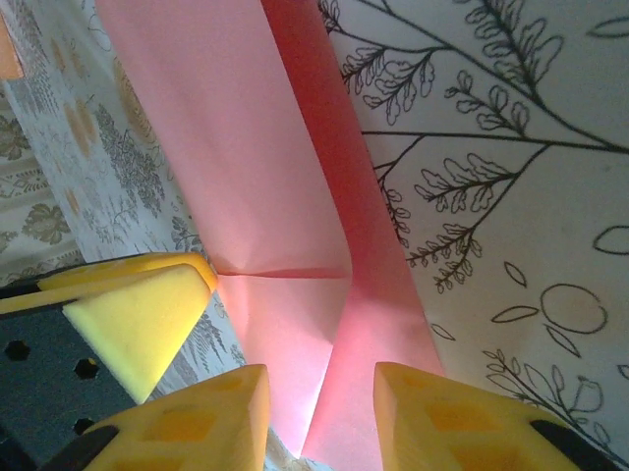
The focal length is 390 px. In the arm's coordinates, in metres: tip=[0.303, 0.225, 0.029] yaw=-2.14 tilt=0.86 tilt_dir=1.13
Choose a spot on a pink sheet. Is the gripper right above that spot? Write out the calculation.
Pink sheet: pixel (265, 149)
Going straight down, the gripper lands at: (368, 346)
Error right in the picture ≈ -0.036 m
Error up in the picture ≈ 0.047 m
Picture right, in the arm's axes = (cos(yaw), sin(yaw)) = (cos(-2.14), sin(-2.14)) = (-0.539, -0.842)
Picture up, in the arm's axes = (-sin(yaw), cos(yaw)) = (0.842, -0.539)
Move = error right × picture right + error up × picture up = -0.036 × (-0.539, -0.842) + 0.047 × (0.842, -0.539) = (0.059, 0.005) m
New position = tip + move = (0.303, 0.225) + (0.059, 0.005) = (0.362, 0.230) m
Distance to move = √(0.059² + 0.005²) = 0.059 m
Lined up (within 0.02 m)? 0.059 ≥ 0.02, so no
